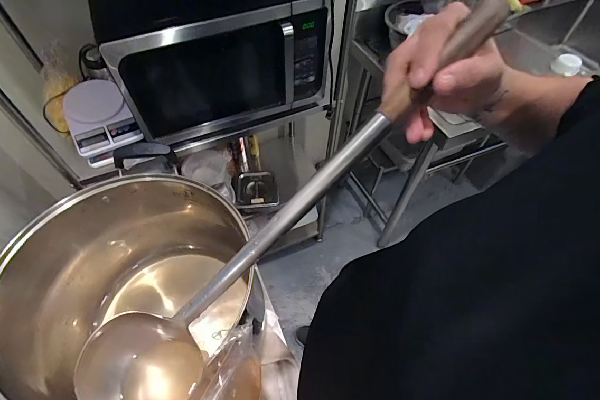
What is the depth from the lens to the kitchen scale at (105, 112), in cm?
78.7
